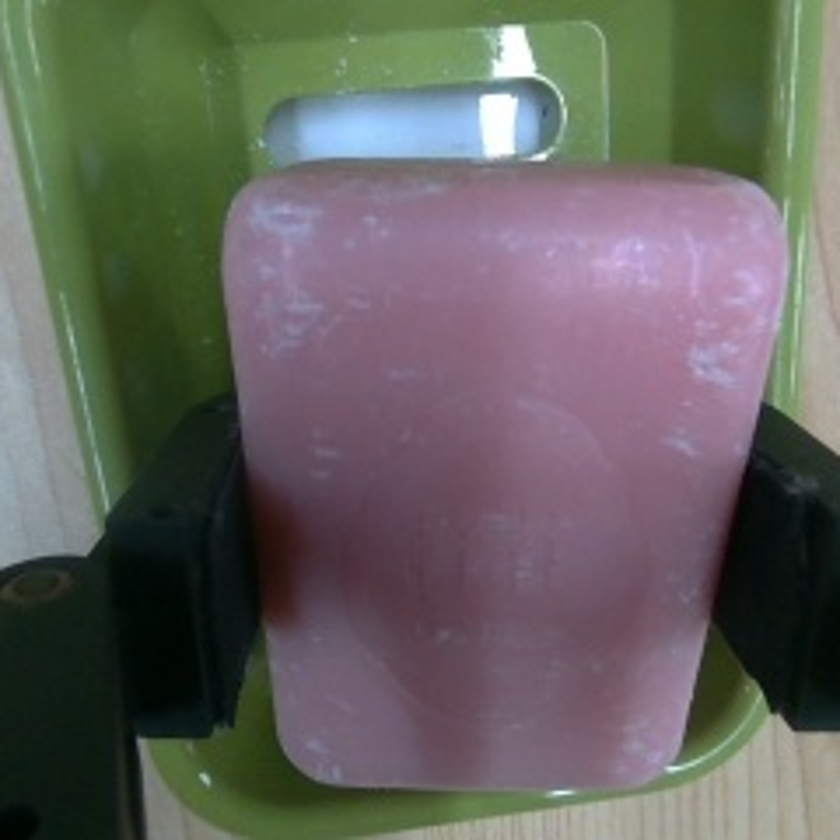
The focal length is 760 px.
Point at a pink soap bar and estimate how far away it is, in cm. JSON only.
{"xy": [502, 323], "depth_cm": 5.9}
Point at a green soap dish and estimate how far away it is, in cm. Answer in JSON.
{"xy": [148, 78], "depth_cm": 9.5}
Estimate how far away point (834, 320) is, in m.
0.13
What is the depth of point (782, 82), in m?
0.09
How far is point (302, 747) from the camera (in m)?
0.08
